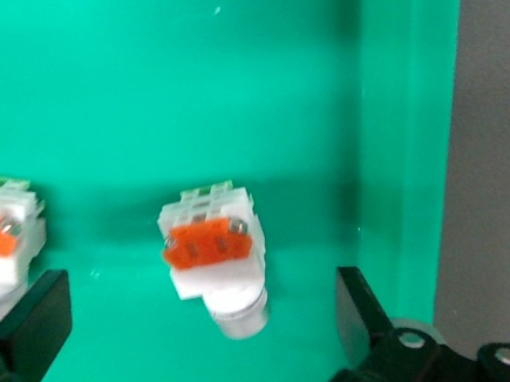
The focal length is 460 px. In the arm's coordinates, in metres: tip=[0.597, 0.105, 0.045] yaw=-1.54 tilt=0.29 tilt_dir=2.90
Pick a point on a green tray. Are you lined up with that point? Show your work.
Green tray: at (121, 25)
Where the gripper would land: (211, 265)
Error right in the image ≈ -0.035 m
Error up in the image ≈ 0.092 m
Image right, in the arm's axes = (cos(yaw), sin(yaw)) = (cos(-1.54), sin(-1.54)) = (0.031, -1.000)
Image up, in the arm's axes = (-sin(yaw), cos(yaw)) = (1.000, 0.031)
Move = error right × image right + error up × image up = -0.035 × (0.031, -1.000) + 0.092 × (1.000, 0.031) = (0.091, 0.038) m
Goal = tip + move = (0.597, 0.105) + (0.091, 0.038) = (0.688, 0.143) m
Distance to move = √(0.091² + 0.038²) = 0.099 m
Lined up (within 0.02 m)? 0.099 ≥ 0.02, so no
